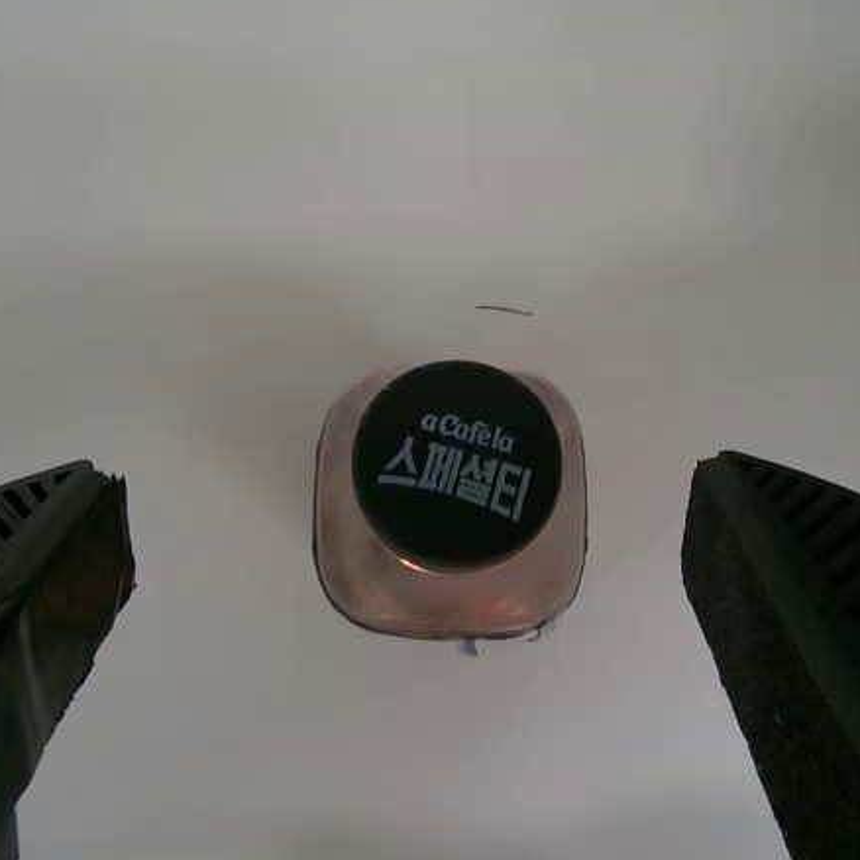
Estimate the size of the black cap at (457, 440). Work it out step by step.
Physical span ≈ 3.8 cm
Opposite edges: (457, 362), (457, 570)
Span in pixels = 570 - 362 = 208 px
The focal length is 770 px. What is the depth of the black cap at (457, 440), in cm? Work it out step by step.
Distance from the camera = focal length × physical span / span in pixels = 770 × 3.8 / 208 = 14.1 cm
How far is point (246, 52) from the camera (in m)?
0.344
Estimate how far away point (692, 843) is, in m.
0.278
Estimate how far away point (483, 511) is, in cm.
13.5
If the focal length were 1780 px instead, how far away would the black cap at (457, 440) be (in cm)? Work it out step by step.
Distance from the camera = focal length × physical span / span in pixels = 1780 × 3.8 / 208 = 32.5 cm
